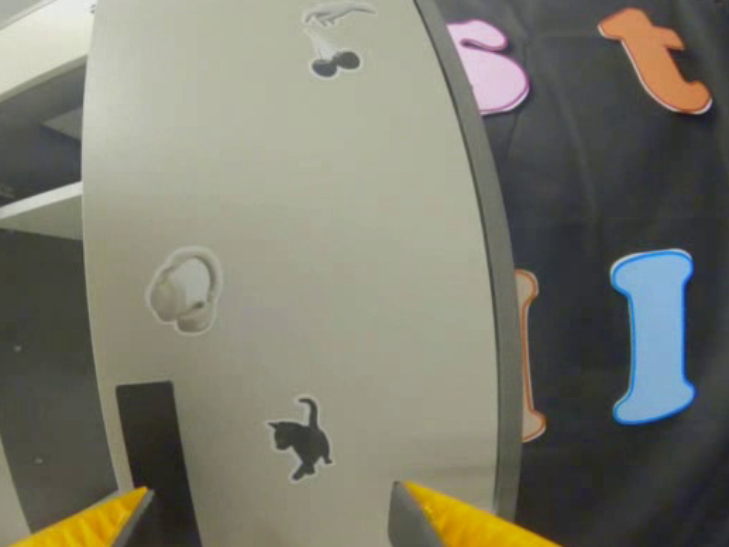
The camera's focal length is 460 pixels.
estimated depth of the surface at 62,271 (centimetres) = 52.5
Euclidean distance the surface at 546,198 to the surface at 267,182 (centimetres) = 52.2
the surface at 607,339 z distance from camera (centimetres) = 59.0
the surface at 38,168 z distance from camera (centimetres) = 47.8
more distant: the surface at 267,182 or the surface at 657,224 = surface at 657,224
